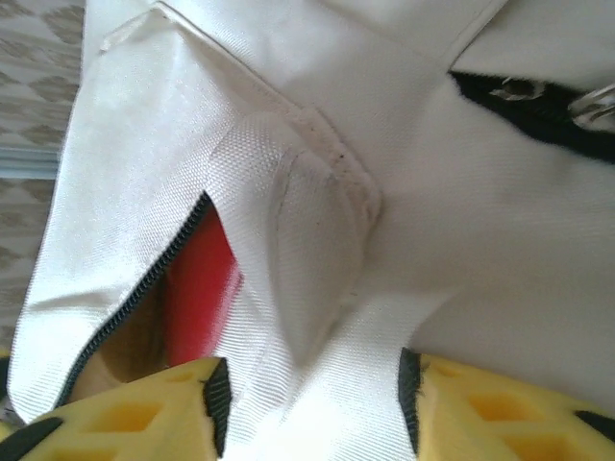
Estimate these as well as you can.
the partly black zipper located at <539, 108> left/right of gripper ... Right.
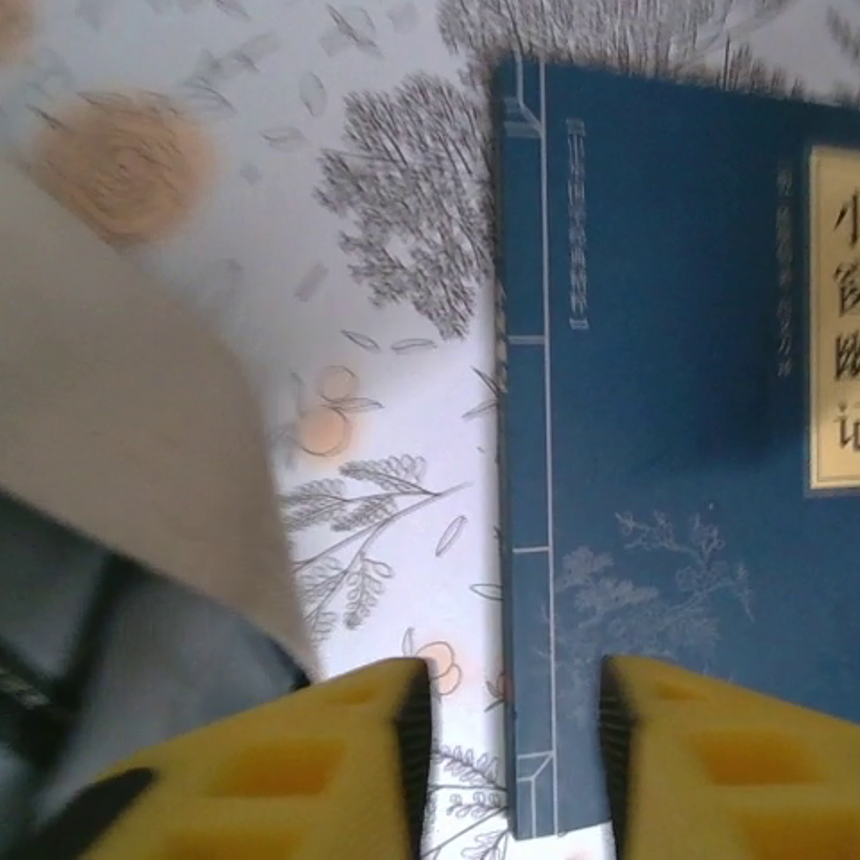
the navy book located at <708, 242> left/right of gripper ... Right.
